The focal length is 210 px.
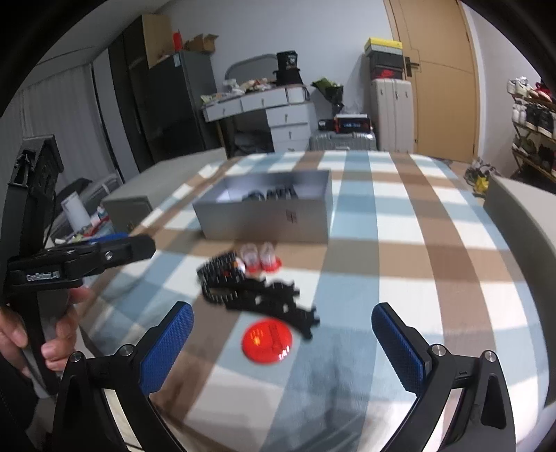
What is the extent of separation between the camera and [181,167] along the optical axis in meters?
0.59

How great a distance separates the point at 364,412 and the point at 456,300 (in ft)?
0.46

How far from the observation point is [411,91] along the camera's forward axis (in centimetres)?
102.9

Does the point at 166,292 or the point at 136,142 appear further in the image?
the point at 136,142

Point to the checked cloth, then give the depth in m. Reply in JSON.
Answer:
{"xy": [400, 261], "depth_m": 0.214}

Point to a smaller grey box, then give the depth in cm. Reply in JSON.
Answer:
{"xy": [266, 223], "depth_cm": 26.1}

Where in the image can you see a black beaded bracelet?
(217,278)

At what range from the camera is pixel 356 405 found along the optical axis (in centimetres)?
11.2

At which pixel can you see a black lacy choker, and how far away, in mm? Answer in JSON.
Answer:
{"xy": [278, 303], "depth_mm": 190}

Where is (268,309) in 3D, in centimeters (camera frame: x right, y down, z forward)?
(-1.4, 6.2, 18.6)

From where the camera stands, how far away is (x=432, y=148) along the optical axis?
162.4 cm

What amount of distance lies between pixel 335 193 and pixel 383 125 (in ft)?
4.40

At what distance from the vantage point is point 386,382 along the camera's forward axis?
0.396ft

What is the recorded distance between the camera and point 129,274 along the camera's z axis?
0.901 feet

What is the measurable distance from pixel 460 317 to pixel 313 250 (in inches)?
7.19

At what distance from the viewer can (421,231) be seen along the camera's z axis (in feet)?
0.81

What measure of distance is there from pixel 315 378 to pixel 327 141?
1.44 m

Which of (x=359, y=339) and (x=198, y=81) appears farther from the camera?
(x=198, y=81)

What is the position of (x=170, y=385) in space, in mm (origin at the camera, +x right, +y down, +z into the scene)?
(-100, 127, 138)

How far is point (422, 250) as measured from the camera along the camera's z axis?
0.22 meters

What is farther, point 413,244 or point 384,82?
point 384,82
